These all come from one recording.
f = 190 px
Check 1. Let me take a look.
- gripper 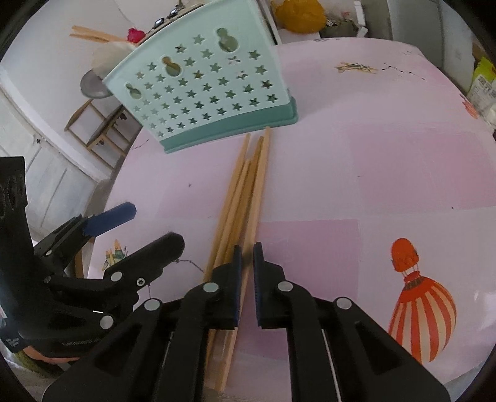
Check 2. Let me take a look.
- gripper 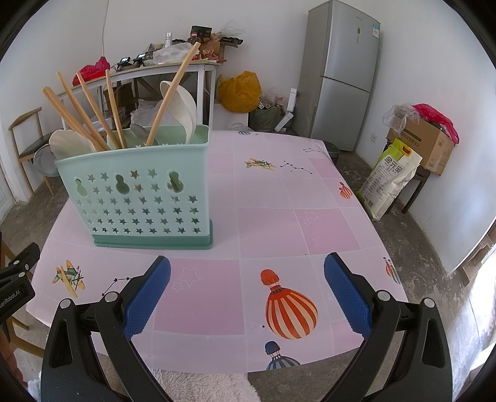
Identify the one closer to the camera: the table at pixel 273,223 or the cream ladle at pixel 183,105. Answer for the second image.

the cream ladle

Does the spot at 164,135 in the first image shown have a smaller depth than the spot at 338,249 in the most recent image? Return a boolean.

true

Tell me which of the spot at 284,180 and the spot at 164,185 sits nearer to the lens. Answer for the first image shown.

the spot at 284,180

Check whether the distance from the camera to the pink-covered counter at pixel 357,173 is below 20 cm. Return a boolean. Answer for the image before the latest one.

true

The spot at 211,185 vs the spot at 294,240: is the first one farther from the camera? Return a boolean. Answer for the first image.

true

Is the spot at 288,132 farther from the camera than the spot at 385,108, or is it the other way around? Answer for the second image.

the spot at 288,132

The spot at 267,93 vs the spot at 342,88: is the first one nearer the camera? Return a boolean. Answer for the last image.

false

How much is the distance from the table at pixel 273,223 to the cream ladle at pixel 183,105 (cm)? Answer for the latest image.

20.6 cm

